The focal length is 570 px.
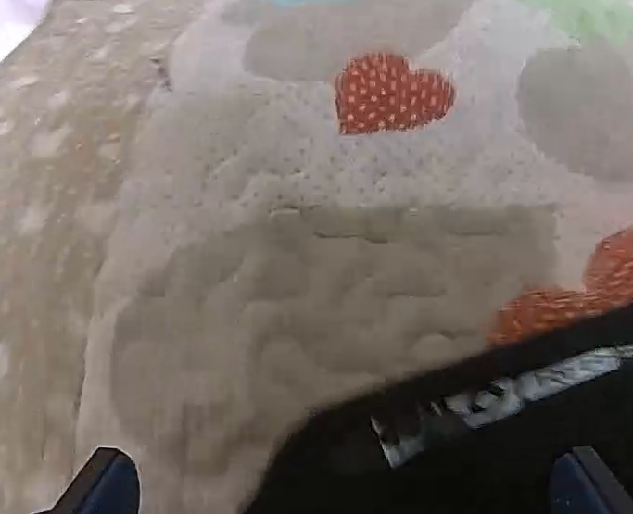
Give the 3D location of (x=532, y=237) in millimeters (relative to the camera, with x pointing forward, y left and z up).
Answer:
(184, -73, 7)

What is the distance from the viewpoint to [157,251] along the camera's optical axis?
0.18 metres

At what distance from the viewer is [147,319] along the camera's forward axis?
17.1 cm

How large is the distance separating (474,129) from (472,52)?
4.4 cm

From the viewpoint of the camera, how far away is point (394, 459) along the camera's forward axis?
134 mm

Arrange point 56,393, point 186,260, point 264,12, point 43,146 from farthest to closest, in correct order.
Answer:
1. point 264,12
2. point 43,146
3. point 186,260
4. point 56,393

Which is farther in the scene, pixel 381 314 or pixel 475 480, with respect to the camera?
pixel 381 314

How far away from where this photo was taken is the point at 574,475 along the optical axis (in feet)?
0.30

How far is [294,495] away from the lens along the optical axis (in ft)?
0.42

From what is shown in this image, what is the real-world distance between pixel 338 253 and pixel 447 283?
35 mm

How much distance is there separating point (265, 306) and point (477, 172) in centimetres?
8.9

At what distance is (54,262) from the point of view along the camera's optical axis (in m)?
0.18

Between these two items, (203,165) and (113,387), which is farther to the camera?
(203,165)

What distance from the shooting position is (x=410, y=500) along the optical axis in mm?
130

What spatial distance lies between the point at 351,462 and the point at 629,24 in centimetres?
26.2

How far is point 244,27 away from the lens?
0.797ft

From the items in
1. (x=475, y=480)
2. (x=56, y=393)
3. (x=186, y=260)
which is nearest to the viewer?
(x=475, y=480)

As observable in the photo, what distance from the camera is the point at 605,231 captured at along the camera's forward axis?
0.606 ft

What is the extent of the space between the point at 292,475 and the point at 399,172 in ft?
0.36

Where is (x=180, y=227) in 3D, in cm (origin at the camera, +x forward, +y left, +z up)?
(18.7, 4.5, 1.0)

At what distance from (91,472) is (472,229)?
5.48 inches

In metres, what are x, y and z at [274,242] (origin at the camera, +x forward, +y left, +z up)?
(0.184, 0.013, 0.005)

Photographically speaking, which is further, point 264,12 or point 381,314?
point 264,12
